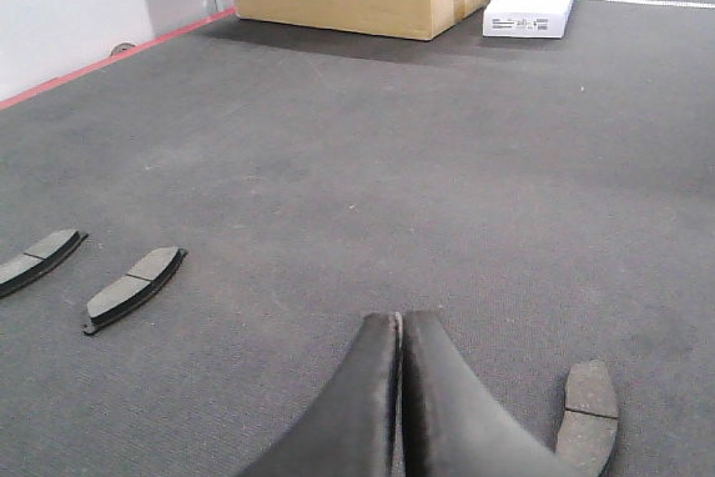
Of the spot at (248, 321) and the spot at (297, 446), the spot at (248, 321) is lower.
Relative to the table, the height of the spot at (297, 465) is 0.276 m.
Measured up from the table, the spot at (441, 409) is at 0.268 m.
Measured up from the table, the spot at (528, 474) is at 0.275 m.
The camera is 0.341 m above the table.
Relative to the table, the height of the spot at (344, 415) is 0.270 m.
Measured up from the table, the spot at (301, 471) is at 0.276 m.
